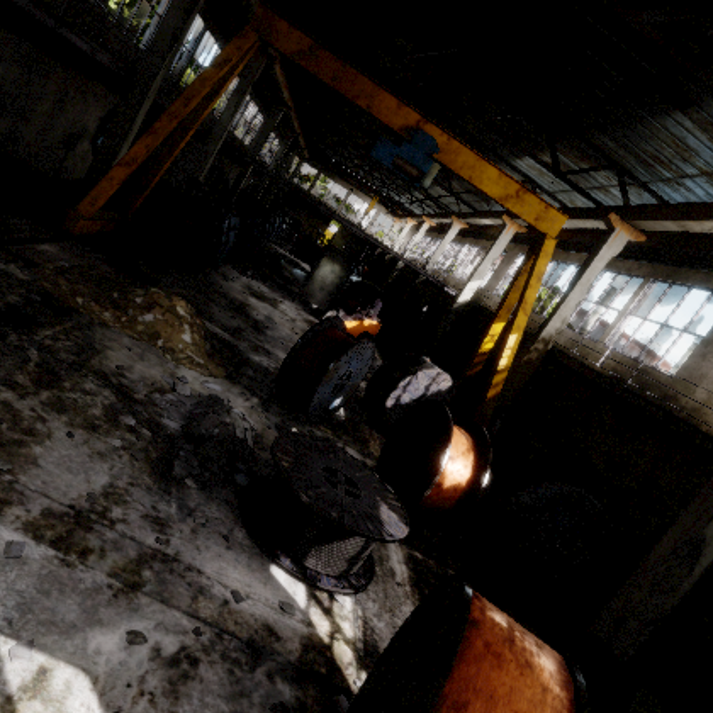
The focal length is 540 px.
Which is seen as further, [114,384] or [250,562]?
[114,384]

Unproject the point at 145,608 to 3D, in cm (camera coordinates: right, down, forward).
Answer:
(-184, 219, 472)

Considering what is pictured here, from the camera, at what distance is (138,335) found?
993 centimetres

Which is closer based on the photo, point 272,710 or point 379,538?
point 272,710

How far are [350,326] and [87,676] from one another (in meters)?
18.9

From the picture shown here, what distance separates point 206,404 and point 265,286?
14.0 metres

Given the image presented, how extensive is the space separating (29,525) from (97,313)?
575 cm

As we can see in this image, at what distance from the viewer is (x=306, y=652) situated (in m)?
5.37

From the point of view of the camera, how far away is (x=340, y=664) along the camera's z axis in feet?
18.0

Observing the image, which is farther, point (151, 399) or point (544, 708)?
point (151, 399)

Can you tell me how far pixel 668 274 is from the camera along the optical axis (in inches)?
664

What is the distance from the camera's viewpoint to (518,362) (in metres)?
15.5

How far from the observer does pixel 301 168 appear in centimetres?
6537

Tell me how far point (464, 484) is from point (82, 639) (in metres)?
6.07

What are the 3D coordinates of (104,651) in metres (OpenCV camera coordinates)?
(-1.94, 2.25, 4.15)

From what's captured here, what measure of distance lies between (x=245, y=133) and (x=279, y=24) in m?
29.1

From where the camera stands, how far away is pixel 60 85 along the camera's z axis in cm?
1511

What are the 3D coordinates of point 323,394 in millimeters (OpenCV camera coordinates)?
(-662, 736, 10586)

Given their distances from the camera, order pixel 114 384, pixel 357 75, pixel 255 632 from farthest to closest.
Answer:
1. pixel 357 75
2. pixel 114 384
3. pixel 255 632

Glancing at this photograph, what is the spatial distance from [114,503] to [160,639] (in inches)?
65.1

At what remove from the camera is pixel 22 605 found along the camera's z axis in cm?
409

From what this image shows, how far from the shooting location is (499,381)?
1432 centimetres

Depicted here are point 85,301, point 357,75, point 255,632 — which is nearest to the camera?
point 255,632
